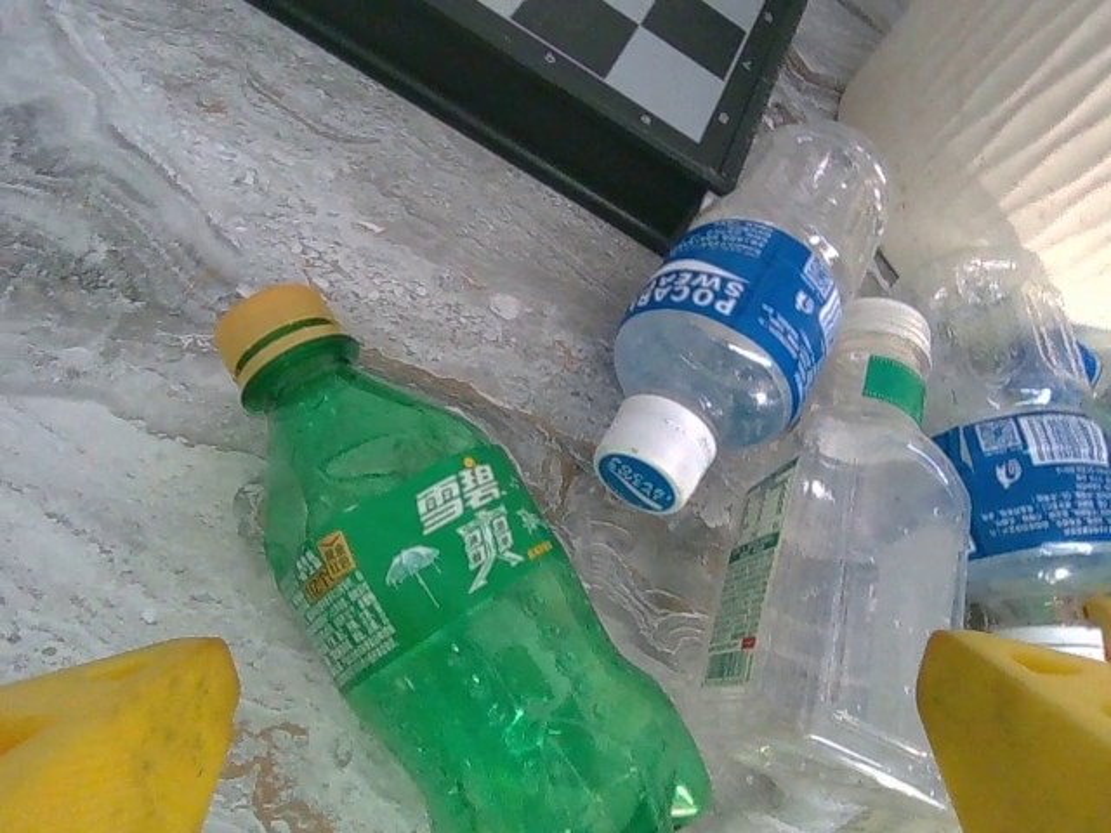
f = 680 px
Which way the Pocari Sweat bottle at (1009, 417) moves to reach the blue-capped bottle at (723, 342), left or right in the image: left.
For the blue-capped bottle at (723, 342) to get to the green bottle at (426, 577), it must be dragged across the image to the left.
Relative to the green bottle at (426, 577), the Pocari Sweat bottle at (1009, 417) in camera depth is farther.
For the blue-capped bottle at (723, 342) versus the green bottle at (426, 577) in the camera frame, the vertical direction is up.
In image terms, the vertical direction the green bottle at (426, 577) must move to reach the Pocari Sweat bottle at (1009, 417) is up.
